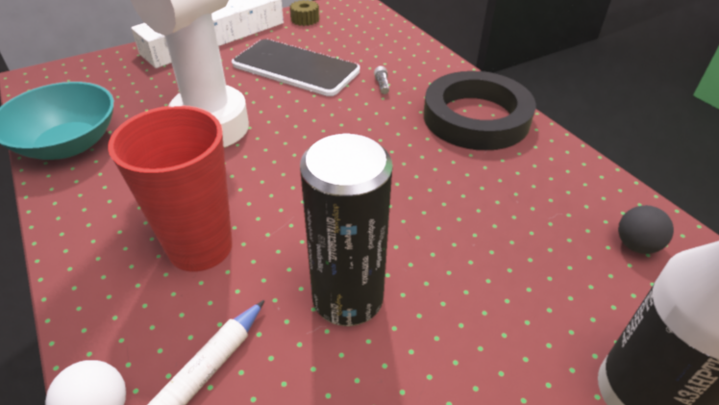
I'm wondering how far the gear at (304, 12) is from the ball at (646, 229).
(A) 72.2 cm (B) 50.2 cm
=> B
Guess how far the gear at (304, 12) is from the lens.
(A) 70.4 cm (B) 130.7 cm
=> A
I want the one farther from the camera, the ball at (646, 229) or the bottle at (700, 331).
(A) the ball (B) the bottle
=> A
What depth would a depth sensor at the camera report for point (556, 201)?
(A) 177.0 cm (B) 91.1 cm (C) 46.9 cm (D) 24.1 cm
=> C
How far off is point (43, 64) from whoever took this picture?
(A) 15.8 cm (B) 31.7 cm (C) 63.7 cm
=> C
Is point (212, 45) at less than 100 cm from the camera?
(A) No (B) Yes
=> B
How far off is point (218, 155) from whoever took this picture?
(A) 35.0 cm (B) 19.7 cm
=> A
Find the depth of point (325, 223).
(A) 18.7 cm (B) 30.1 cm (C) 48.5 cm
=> B
